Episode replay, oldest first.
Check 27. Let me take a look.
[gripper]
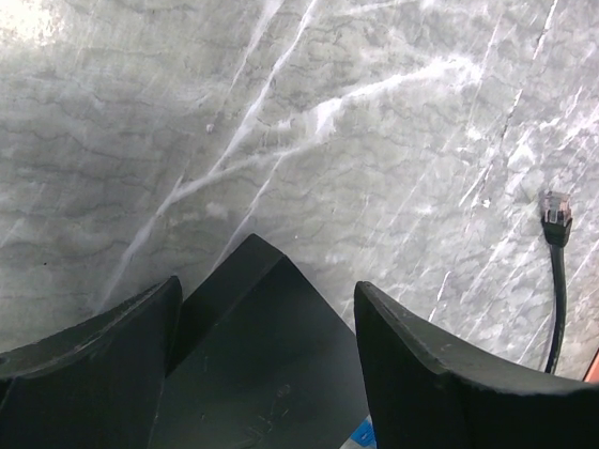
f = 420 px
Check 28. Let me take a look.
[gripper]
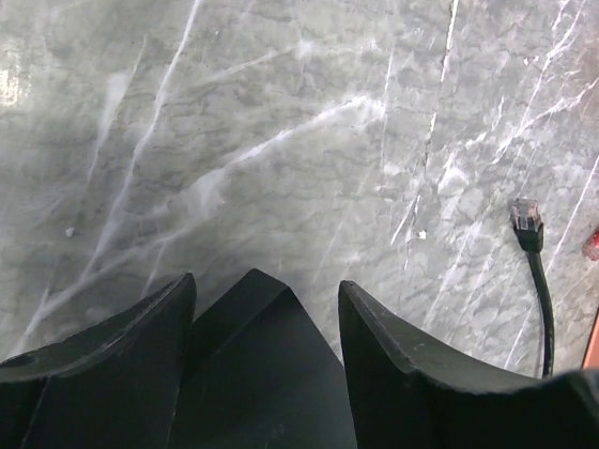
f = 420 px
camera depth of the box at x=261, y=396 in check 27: 6.0 inches
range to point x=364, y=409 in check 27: 7.5 inches
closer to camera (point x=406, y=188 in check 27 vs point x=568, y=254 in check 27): point x=406, y=188 in check 27
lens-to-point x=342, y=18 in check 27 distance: 6.2 inches
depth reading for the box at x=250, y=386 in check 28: 5.7 inches
